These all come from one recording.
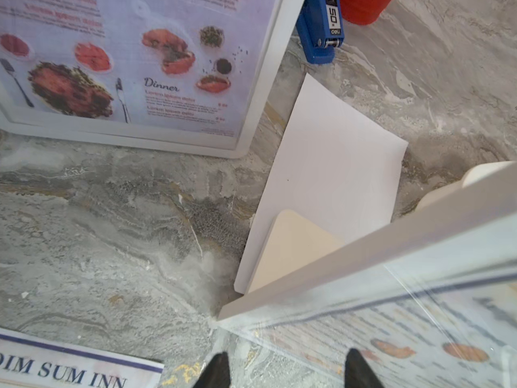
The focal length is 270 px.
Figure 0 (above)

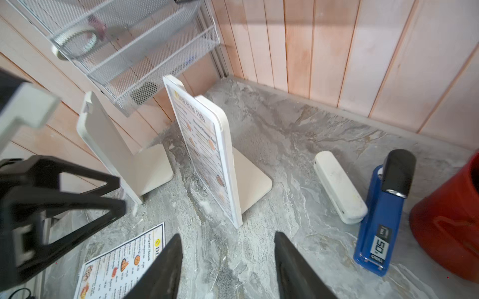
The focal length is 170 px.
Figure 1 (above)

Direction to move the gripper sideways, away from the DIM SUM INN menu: right.
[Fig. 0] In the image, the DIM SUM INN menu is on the left.
